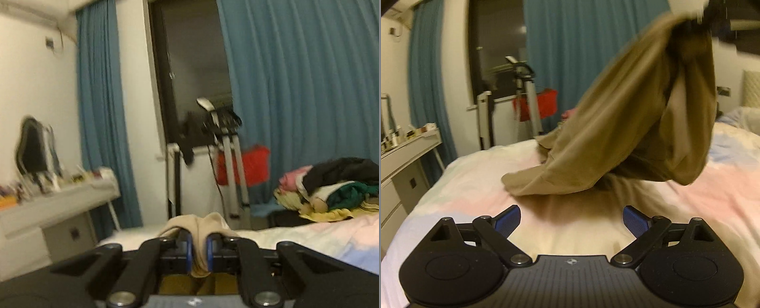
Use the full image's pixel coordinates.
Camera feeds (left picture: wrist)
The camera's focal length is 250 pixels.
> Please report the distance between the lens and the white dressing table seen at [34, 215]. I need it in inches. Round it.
approximately 46 in
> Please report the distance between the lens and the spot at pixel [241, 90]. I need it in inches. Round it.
approximately 65 in
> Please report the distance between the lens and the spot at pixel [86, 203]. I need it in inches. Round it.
approximately 63 in
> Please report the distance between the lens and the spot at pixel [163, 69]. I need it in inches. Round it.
approximately 83 in
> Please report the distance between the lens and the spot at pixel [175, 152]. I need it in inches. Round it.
approximately 54 in
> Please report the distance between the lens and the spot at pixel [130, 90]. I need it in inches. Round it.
approximately 82 in
